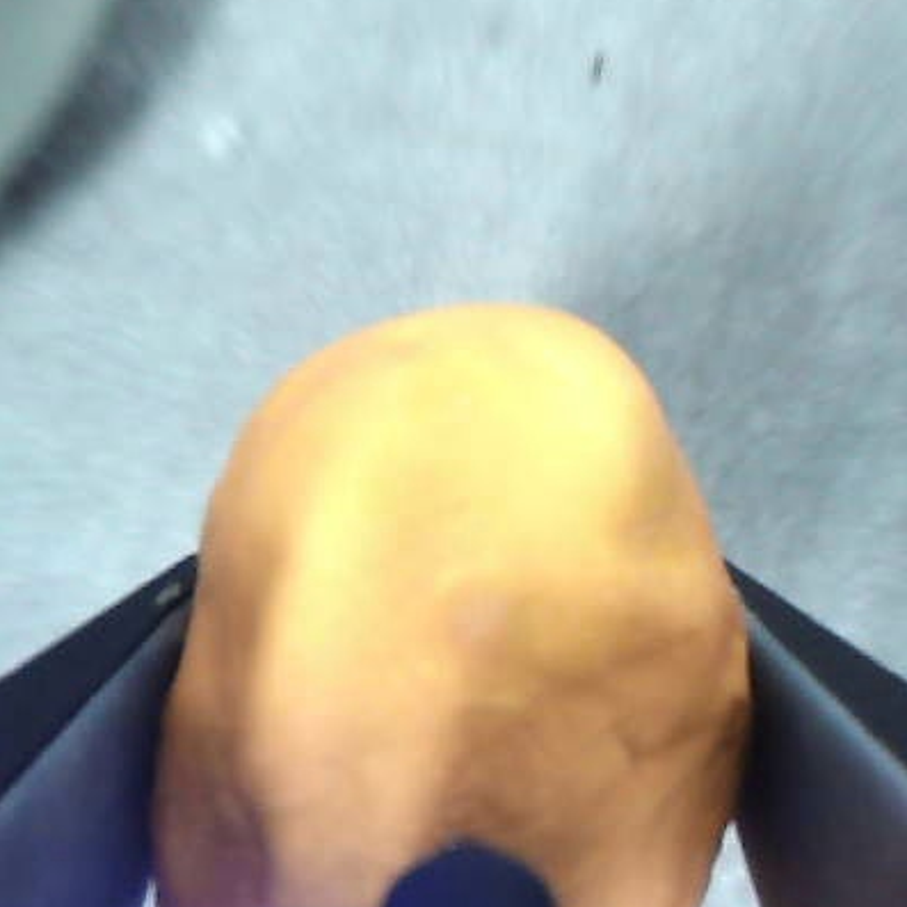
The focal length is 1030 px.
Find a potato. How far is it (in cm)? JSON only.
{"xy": [458, 617], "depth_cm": 8.4}
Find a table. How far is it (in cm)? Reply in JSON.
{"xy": [844, 183], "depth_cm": 22.6}
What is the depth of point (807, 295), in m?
0.224
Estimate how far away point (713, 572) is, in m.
0.102
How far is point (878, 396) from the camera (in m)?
0.221
